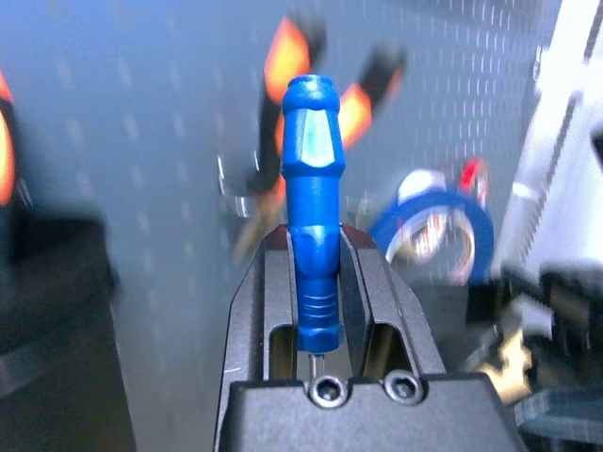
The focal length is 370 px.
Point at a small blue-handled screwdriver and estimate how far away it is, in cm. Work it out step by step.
Location: (313, 146)
Endpoints: (288, 226), (338, 226)
Size in the image = 338 - 288 = 50 px
True size ≈ 1.7 cm
Distance from the camera = focal length · true size / size in the image = 370 · 1.7 / 50 = 12.6 cm
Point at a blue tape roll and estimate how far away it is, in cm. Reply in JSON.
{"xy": [383, 228], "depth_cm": 26.7}
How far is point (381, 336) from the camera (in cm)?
8.5
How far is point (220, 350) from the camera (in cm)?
22.2
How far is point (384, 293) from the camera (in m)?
0.092
